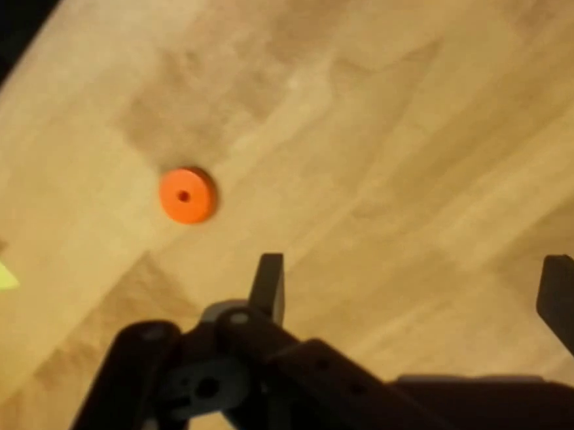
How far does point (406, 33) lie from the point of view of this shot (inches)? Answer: 10.6
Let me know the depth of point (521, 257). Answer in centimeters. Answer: 27.5
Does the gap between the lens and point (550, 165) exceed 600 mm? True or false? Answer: false
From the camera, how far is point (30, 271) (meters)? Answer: 0.378
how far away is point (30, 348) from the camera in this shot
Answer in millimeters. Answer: 395
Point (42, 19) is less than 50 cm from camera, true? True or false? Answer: false
